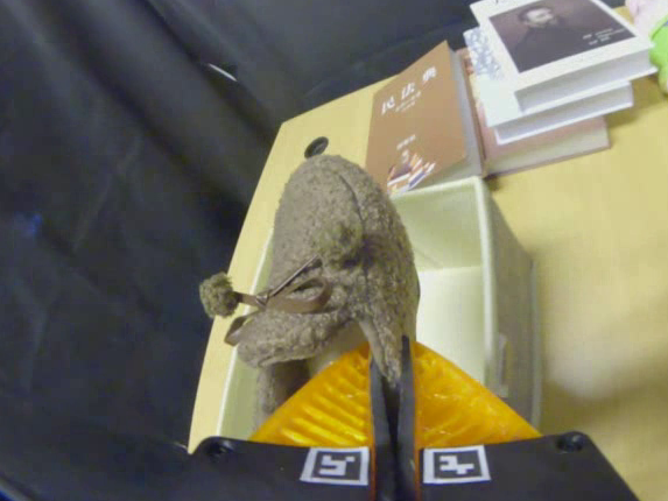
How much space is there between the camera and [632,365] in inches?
9.70

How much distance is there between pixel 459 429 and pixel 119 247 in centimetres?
78.7

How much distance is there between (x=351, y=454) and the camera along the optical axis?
76mm

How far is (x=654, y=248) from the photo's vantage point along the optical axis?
271 mm

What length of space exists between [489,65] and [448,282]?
32.1 centimetres

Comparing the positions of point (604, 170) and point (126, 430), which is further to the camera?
point (126, 430)

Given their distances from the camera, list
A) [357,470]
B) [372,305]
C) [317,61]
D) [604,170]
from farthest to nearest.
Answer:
[317,61], [604,170], [372,305], [357,470]

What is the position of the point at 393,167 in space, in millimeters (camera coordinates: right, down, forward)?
(72, -117, 455)

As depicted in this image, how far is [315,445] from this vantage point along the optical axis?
0.291 ft

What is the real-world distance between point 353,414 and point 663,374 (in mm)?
304

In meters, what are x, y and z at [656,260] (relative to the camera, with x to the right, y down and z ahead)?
(0.297, 0.024, 0.266)

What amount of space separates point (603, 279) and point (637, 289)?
0.037 meters

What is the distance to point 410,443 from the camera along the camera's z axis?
86 millimetres

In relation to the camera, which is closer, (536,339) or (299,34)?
(536,339)

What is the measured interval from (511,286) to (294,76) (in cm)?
83.2

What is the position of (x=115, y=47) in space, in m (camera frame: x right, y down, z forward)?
(-0.524, -0.486, 0.644)

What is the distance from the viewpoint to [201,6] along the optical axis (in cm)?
68.3

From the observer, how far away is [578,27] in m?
0.294

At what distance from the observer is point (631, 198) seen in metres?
0.302

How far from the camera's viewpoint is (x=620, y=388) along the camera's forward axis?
244mm

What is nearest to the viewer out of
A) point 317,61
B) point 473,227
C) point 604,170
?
point 473,227

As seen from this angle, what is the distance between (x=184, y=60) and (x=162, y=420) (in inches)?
36.61
